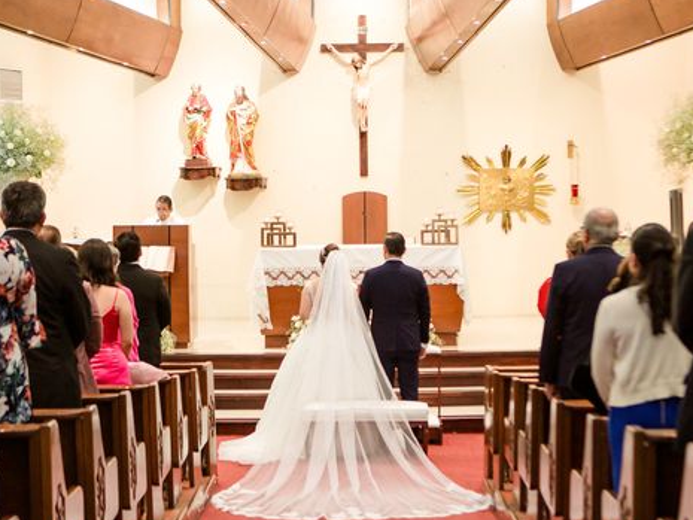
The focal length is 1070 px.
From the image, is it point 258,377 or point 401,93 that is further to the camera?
point 401,93

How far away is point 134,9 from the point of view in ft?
39.9

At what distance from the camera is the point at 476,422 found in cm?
837

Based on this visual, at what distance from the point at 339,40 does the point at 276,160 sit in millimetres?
1680

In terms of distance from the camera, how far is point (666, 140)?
8.46 metres

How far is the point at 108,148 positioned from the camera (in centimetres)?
1282

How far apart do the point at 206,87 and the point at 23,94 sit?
2302mm

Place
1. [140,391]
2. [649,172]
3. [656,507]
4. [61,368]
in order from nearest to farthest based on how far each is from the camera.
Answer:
[656,507] → [61,368] → [140,391] → [649,172]

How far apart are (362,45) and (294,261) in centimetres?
441

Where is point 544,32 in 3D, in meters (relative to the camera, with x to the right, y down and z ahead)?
(2.41, -2.77, 13.05)

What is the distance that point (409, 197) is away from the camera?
523 inches

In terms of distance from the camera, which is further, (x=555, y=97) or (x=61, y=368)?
(x=555, y=97)

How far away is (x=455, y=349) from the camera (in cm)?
921

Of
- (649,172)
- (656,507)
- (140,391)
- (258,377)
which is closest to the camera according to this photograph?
(656,507)

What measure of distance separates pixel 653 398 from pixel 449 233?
22.1 ft

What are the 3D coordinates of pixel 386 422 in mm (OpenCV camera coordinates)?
(223, 901, 5910)

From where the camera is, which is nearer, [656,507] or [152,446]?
[656,507]

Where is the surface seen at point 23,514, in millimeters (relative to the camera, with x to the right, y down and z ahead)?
(-918, 723, 2999)

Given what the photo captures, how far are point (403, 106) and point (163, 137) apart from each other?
9.81 feet

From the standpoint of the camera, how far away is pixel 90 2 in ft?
34.8

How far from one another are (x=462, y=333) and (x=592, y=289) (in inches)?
272

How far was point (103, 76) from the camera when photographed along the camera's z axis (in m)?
12.8

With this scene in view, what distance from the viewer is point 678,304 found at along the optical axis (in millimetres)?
2702
